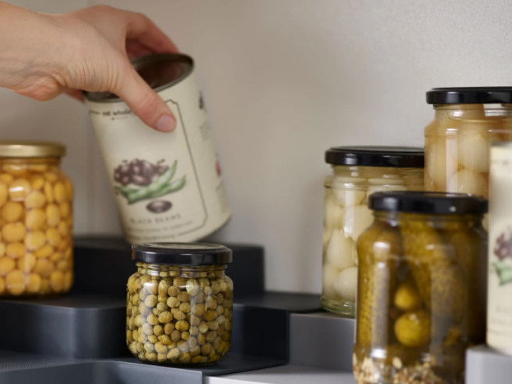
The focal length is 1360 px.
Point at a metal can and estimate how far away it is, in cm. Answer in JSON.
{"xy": [162, 161], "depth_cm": 93.8}
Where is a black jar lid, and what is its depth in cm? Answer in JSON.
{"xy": [428, 202], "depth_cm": 73.9}
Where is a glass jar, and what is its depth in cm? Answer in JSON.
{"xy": [420, 294], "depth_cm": 74.8}
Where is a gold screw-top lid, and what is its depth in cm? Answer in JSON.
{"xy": [12, 149], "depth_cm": 92.6}
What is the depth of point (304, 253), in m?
0.995
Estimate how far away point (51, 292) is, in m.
0.941
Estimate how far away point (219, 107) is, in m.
1.031
